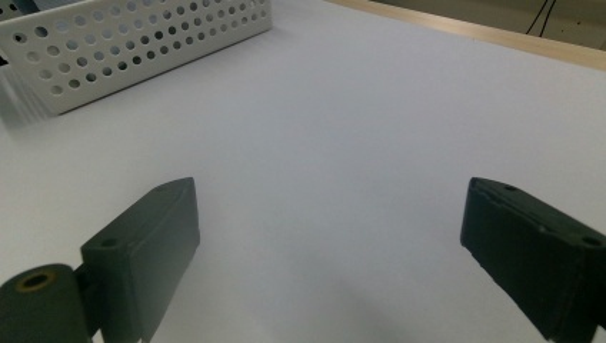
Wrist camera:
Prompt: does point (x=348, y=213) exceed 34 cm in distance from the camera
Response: No

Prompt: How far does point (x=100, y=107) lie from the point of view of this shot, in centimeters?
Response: 29.6 cm

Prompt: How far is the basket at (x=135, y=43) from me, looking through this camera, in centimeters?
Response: 29.9 cm

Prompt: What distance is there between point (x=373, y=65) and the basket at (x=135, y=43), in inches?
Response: 9.3 in

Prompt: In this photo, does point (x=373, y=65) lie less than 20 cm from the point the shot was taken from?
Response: No

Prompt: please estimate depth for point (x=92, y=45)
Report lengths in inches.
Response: 10.9 in

